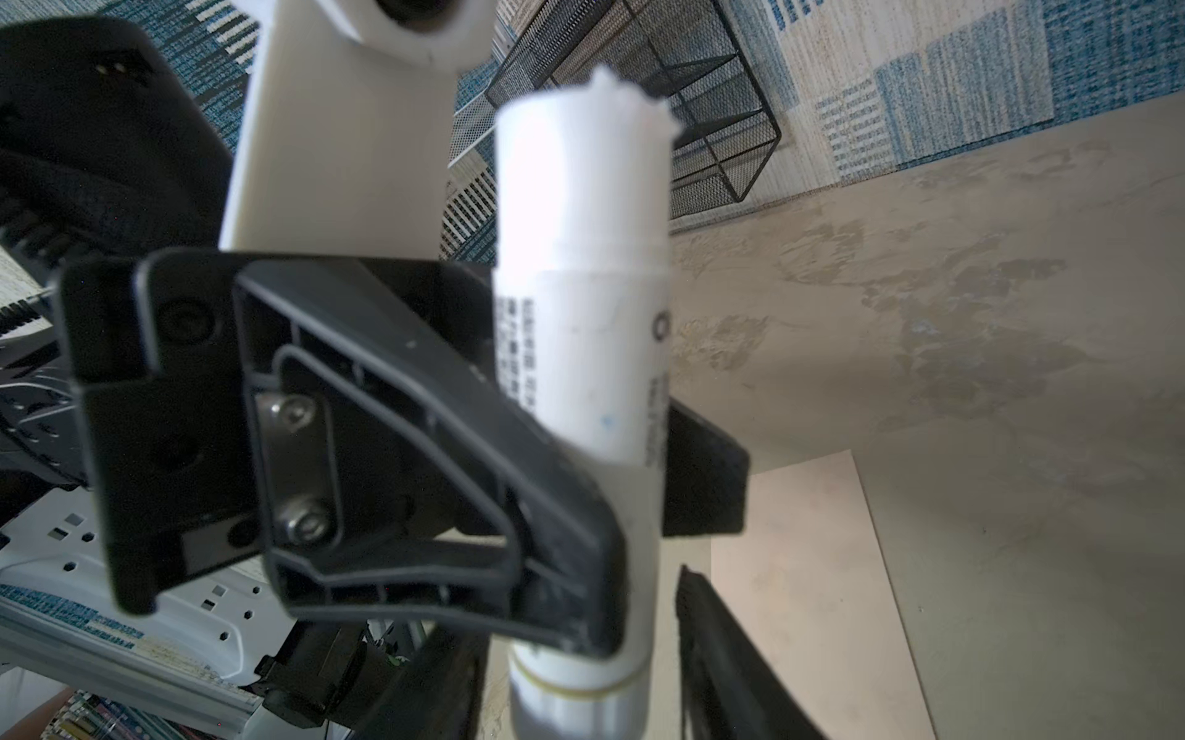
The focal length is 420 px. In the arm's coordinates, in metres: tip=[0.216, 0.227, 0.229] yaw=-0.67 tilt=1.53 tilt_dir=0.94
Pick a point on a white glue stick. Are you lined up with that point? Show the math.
White glue stick: pixel (582, 275)
Going straight down, the gripper lands at: (581, 602)
Error right in the picture ≈ 0.044 m
Error up in the picture ≈ -0.002 m
Picture right, in the arm's axes = (cos(yaw), sin(yaw)) = (cos(-0.67), sin(-0.67)) = (0.784, -0.621)
Picture up, in the arm's axes = (-sin(yaw), cos(yaw)) = (0.621, 0.784)
Move = error right × picture right + error up × picture up = 0.044 × (0.784, -0.621) + (-0.002) × (0.621, 0.784) = (0.033, -0.029) m
Goal = tip + move = (0.216, 0.227) + (0.033, -0.029) = (0.249, 0.198) m
Distance to move = √(0.033² + (-0.029)²) = 0.044 m
Lined up (within 0.02 m)? 0.044 ≥ 0.02, so no
